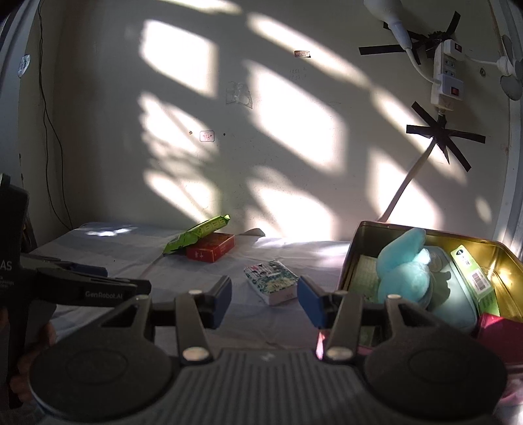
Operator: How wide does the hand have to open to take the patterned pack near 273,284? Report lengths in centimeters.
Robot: 5.9 centimeters
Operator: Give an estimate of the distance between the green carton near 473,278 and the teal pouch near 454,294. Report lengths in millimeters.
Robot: 51 millimeters
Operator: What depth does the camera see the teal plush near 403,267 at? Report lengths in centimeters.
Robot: 22.2 centimeters
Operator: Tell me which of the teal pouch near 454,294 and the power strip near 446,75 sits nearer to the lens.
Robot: the teal pouch
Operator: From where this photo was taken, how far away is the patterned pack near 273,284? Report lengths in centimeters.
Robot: 30.2 centimeters
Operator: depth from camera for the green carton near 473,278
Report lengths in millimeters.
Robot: 235 millimeters
